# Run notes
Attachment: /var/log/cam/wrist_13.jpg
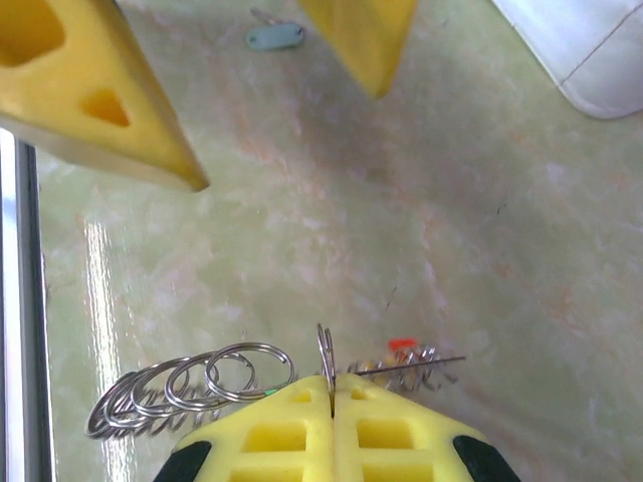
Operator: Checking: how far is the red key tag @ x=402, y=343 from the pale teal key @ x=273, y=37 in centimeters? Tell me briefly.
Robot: Roughly 27.4 cm.
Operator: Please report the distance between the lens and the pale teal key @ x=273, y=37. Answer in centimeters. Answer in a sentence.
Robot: That's 33.6 cm.
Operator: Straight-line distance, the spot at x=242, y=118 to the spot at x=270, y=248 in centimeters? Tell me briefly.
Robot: Approximately 11.0 cm.
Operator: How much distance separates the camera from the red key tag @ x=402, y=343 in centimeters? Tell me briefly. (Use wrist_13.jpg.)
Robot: Close to 26.7 cm.
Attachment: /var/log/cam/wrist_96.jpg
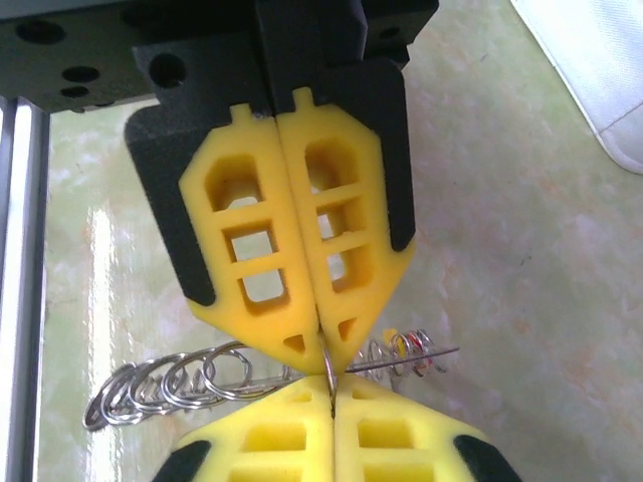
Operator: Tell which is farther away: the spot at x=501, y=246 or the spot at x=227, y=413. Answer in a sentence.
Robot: The more distant is the spot at x=501, y=246.
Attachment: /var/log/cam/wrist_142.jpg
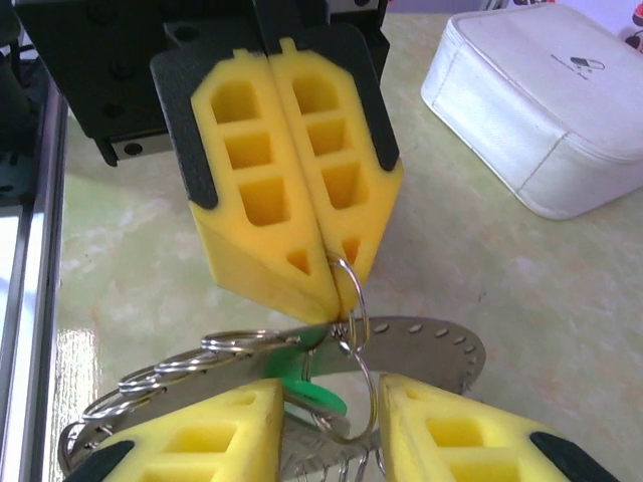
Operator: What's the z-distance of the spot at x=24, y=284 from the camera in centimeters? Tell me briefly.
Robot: 28.9 cm or so.
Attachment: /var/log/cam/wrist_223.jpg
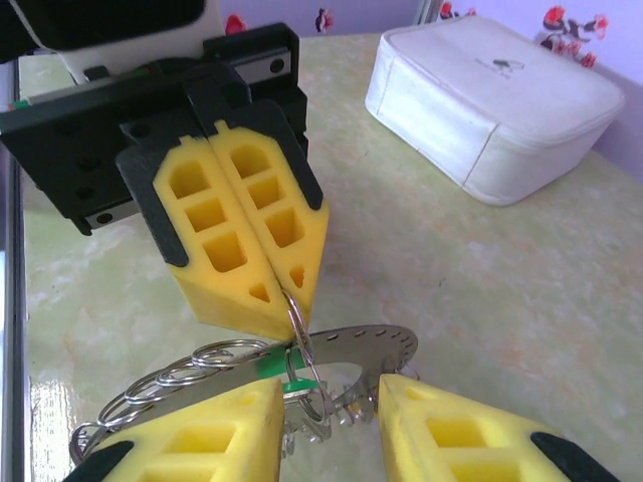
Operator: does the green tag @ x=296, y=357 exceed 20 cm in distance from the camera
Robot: no
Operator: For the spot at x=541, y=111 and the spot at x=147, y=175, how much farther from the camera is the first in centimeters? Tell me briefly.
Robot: Looks like 30.6 cm.
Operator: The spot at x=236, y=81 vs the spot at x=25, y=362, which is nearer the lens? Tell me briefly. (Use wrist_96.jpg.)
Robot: The spot at x=236, y=81.
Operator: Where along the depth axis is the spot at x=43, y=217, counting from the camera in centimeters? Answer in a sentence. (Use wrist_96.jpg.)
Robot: It's about 25.8 cm away.
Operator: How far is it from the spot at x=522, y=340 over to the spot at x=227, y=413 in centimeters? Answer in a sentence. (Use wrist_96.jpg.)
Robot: It's about 20.7 cm.
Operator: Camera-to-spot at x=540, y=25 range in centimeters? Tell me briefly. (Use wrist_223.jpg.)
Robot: Around 62.4 cm.
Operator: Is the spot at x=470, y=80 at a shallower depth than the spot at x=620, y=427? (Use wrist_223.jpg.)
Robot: no
